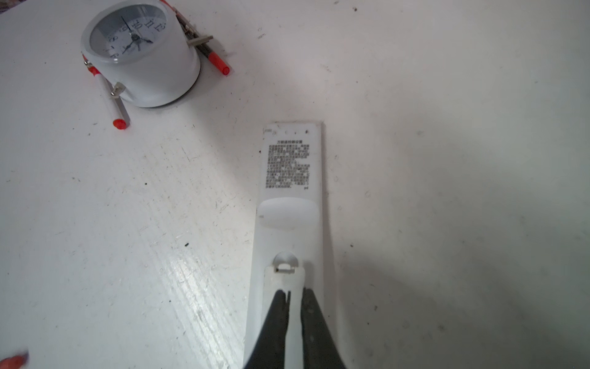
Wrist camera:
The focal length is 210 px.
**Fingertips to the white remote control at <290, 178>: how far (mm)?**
80 millimetres away.

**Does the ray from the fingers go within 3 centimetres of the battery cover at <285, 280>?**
yep

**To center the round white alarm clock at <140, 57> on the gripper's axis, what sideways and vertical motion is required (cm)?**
The alignment correction needed for the round white alarm clock at <140, 57> in the tool frame is 12.1 centimetres left and 9.6 centimetres up.

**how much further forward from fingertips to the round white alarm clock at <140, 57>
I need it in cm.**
The round white alarm clock at <140, 57> is 13.0 centimetres ahead.

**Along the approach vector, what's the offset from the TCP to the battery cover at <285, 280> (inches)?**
That'd be 0.9 inches.

